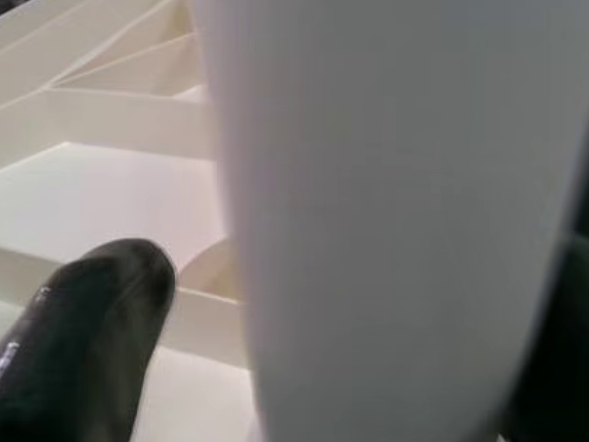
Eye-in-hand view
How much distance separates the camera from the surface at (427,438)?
68 millimetres
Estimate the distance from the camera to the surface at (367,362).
62 millimetres
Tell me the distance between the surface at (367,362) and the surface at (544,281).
21 millimetres
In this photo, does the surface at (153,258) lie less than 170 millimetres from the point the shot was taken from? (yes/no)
Yes
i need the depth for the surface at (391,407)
65 millimetres
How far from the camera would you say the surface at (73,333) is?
63 millimetres
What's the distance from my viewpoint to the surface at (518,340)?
65 millimetres
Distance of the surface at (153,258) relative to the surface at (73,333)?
24 millimetres
